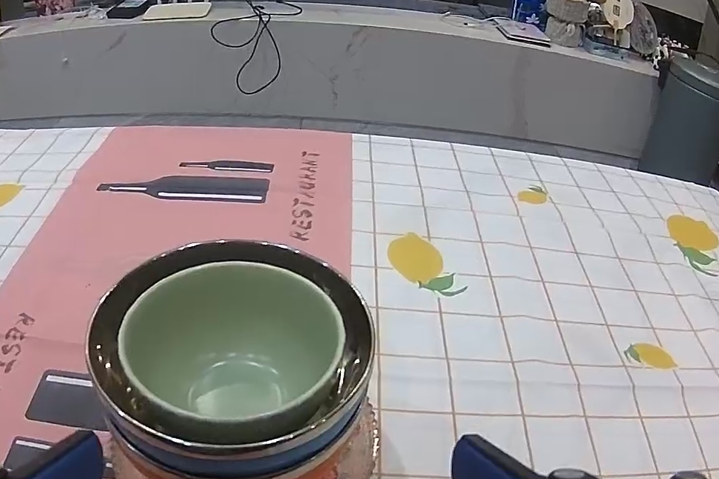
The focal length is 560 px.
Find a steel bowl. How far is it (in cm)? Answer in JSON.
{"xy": [124, 403], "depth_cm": 20.5}
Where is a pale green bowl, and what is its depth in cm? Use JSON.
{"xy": [232, 349], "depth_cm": 27.1}
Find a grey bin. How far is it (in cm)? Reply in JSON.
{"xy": [699, 101], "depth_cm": 111.5}
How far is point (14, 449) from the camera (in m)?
0.319
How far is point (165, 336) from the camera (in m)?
0.252
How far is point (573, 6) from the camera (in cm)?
130.6
